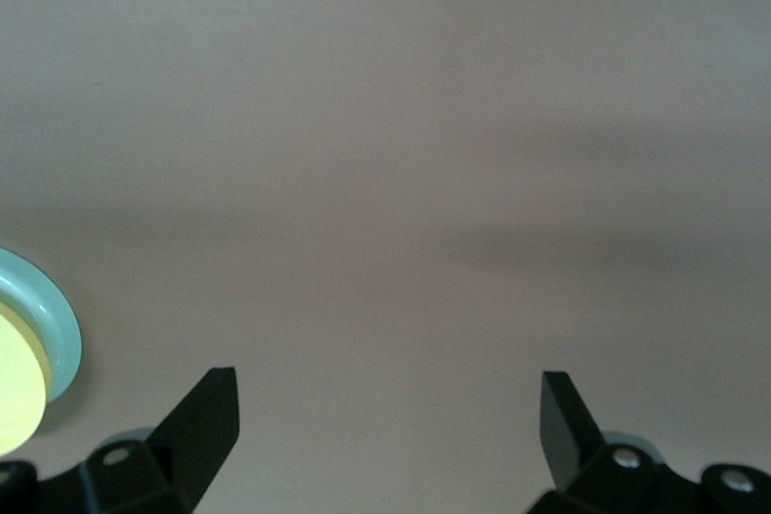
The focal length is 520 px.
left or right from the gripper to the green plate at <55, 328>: left
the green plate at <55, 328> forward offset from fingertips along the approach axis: 11 inches
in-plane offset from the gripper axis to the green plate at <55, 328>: 13 inches left; 4 inches down
